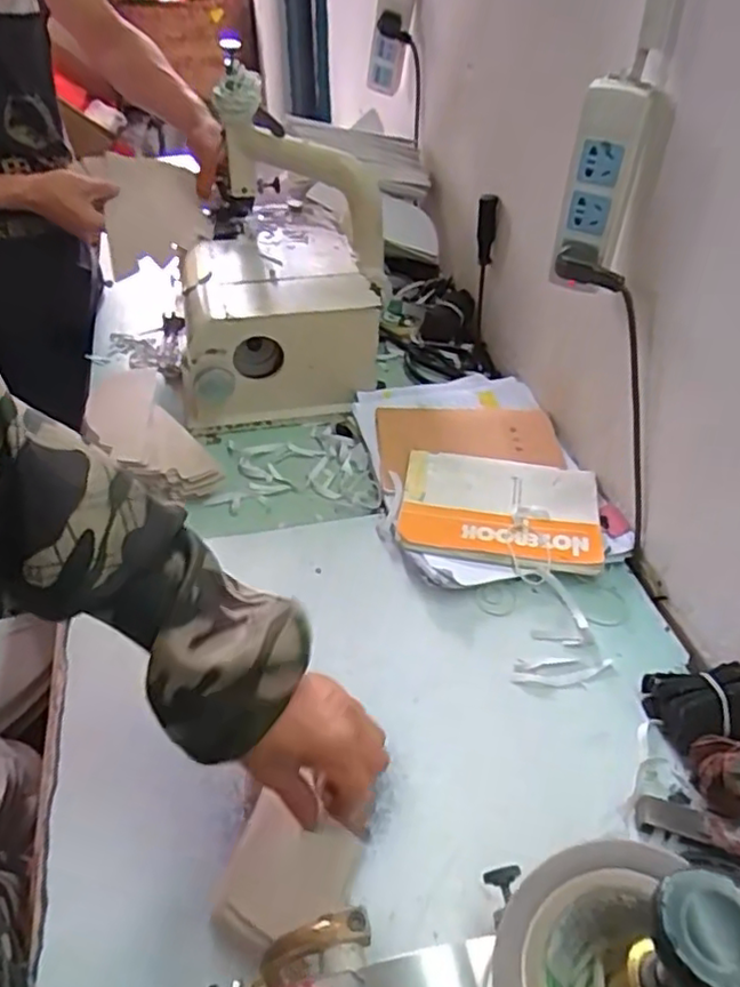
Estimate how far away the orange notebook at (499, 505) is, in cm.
73.1
